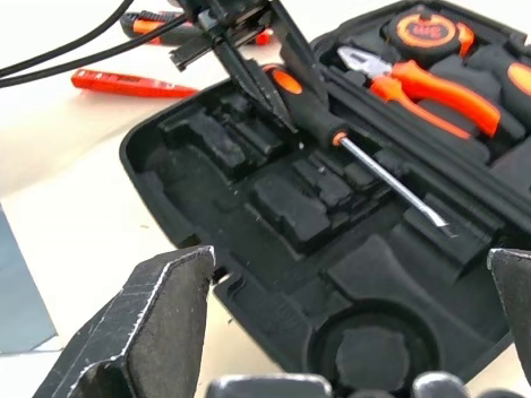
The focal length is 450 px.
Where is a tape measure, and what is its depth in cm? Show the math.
Position in the image: (425, 35)
Edges: (391, 22), (464, 54)
Apparent size = sqrt((464 - 391)**2 + (54 - 22)**2) = 80 px
Actual size ~ 6.4 cm
Distance = focal length * actual size / apparent size = 450 * 6.4 / 80 = 36.0 cm
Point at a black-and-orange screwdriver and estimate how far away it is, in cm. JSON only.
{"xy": [309, 113], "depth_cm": 28.4}
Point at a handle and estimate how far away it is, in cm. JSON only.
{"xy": [530, 97], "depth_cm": 28.8}
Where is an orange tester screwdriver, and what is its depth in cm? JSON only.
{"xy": [402, 83], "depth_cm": 31.1}
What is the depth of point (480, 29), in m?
0.34
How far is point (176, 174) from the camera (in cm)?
28.6
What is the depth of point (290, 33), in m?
0.28
